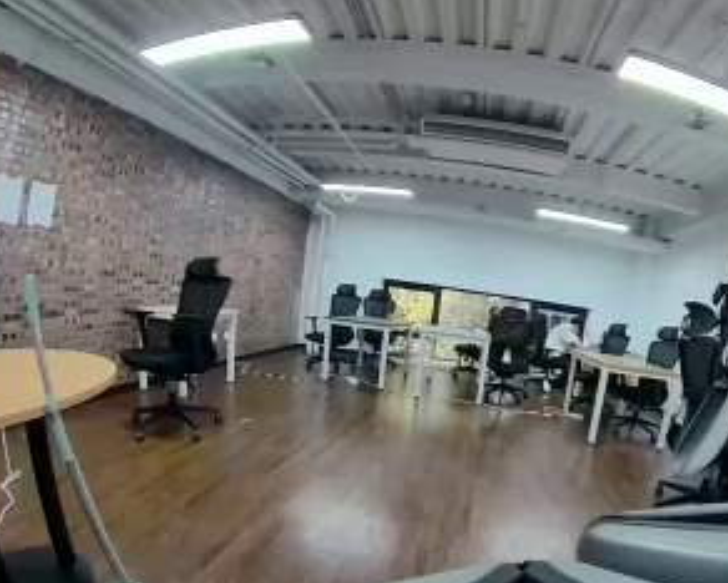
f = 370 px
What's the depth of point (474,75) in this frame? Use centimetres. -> 262 centimetres.
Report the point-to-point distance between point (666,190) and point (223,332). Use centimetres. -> Approximately 557 centimetres.
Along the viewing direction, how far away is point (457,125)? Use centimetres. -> Roughly 347 centimetres from the viewpoint.
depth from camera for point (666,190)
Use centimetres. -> Roughly 346 centimetres.
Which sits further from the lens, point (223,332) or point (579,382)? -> Point (223,332) lies farther out.
